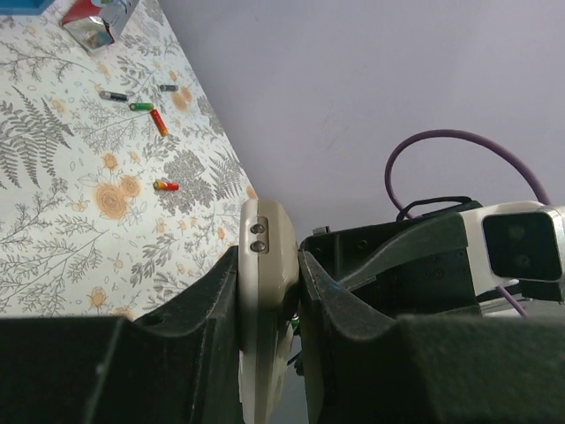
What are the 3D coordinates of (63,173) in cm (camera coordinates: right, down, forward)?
(-22.8, -4.5, 36.8)

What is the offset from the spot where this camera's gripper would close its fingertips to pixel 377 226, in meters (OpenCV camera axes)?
(0.066, -0.011, 0.070)

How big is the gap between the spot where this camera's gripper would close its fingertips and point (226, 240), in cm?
46.2

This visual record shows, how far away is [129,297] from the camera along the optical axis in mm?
389

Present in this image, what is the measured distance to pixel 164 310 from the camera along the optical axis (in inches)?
3.23

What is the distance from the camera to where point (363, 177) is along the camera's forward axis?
0.746 metres

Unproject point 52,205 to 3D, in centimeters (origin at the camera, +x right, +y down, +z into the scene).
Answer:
(-22.5, -1.0, 34.6)

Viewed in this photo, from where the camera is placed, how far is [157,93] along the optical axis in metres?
0.572

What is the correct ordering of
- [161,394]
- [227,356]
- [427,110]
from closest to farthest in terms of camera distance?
1. [161,394]
2. [227,356]
3. [427,110]

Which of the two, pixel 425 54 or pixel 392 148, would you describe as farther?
pixel 392 148

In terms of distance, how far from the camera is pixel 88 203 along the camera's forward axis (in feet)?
1.258

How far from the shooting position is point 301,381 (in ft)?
2.134

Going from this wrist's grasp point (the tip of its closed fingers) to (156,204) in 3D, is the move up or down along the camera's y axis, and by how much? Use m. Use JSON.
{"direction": "up", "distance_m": 0.033}

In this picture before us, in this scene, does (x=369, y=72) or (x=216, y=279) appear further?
(x=369, y=72)

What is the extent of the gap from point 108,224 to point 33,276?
10.3 cm

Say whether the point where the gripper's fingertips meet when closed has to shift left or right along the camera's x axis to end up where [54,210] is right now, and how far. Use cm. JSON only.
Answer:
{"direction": "left", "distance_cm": 22.2}

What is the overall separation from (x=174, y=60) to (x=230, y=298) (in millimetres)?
667

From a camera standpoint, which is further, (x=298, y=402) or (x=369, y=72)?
(x=369, y=72)

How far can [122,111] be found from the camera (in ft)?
1.582

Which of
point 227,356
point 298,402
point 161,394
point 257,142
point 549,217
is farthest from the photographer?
point 257,142

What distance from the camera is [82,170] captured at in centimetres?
39.1

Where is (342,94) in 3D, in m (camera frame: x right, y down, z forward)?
(0.134, -0.243, 0.694)

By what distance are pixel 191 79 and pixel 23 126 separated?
0.393m

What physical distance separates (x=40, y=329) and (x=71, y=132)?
433mm

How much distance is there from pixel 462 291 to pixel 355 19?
0.592 metres

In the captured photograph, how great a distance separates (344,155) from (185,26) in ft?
1.423

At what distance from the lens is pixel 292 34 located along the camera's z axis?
0.679 metres
